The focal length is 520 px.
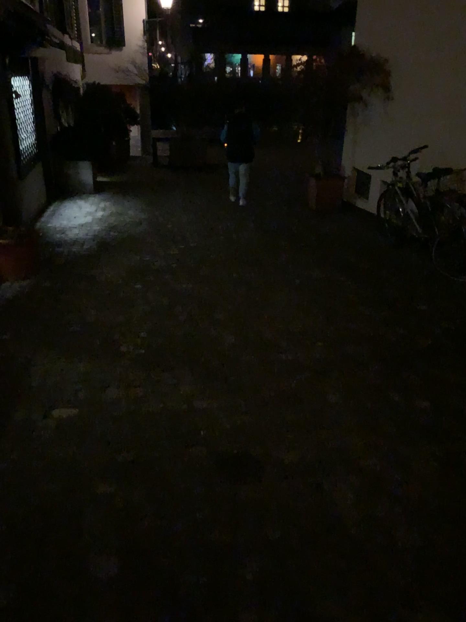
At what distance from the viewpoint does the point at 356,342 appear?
335 cm

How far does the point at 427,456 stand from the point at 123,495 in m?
1.26

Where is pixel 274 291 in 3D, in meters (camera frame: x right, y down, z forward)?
(0.35, -0.10, 4.27)

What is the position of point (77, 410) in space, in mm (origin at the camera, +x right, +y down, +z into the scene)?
(-732, 504, 2447)

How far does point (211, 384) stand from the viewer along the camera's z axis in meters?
2.75

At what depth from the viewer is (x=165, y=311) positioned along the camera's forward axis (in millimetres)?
3738

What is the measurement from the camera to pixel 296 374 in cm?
289

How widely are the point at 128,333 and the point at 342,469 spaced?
1755mm

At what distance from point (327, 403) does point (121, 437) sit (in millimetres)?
1026

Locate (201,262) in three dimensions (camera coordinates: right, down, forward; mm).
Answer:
(-296, -404, 4992)

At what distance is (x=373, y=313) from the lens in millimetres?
3891

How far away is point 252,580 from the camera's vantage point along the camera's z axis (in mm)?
1574

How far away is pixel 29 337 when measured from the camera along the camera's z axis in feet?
10.7

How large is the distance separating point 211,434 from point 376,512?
769 mm

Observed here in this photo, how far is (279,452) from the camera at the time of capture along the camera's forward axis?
7.18 feet

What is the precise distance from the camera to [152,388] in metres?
2.67

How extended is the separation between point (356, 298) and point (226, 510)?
105 inches
